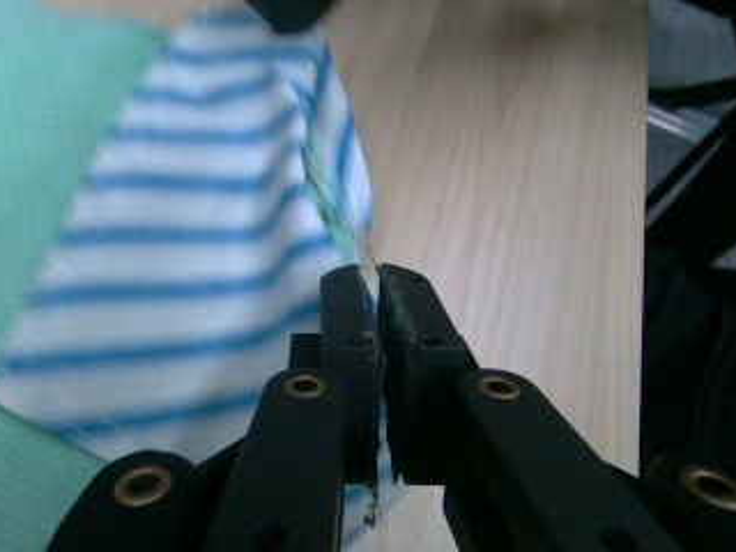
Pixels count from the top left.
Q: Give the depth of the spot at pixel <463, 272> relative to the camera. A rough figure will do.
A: Around 18 centimetres.
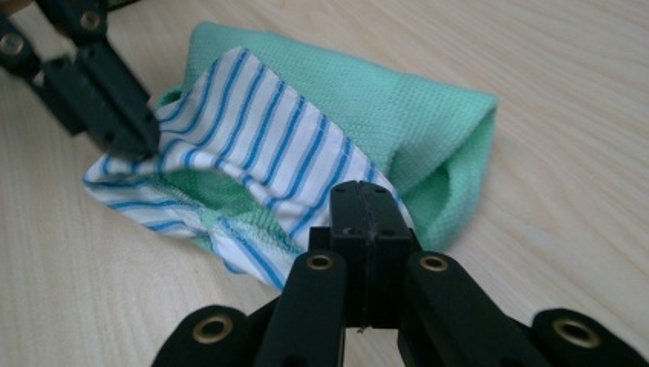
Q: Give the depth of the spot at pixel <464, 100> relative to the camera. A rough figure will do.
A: Around 12 centimetres.
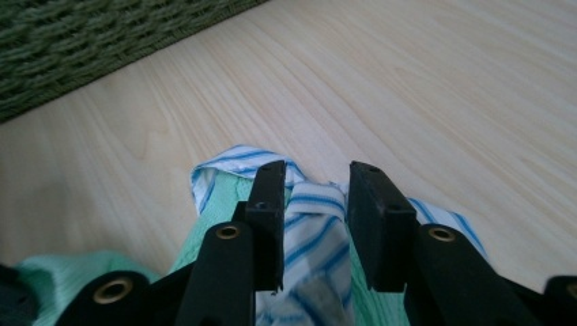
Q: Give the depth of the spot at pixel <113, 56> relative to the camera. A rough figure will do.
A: Around 23 centimetres.
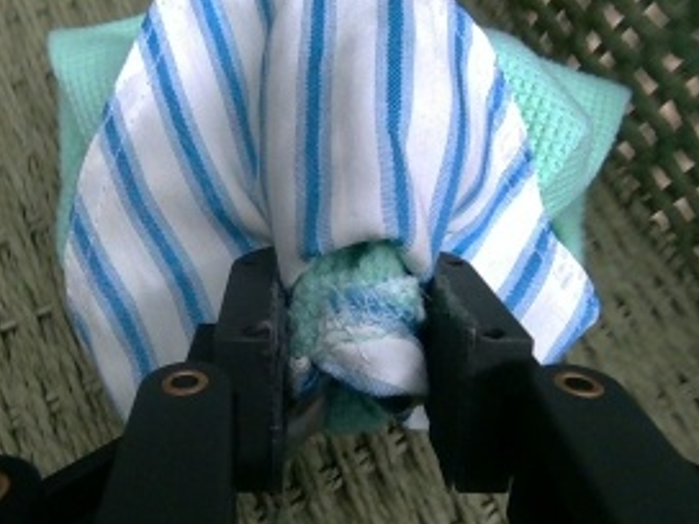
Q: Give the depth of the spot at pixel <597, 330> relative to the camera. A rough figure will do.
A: Around 18 centimetres.
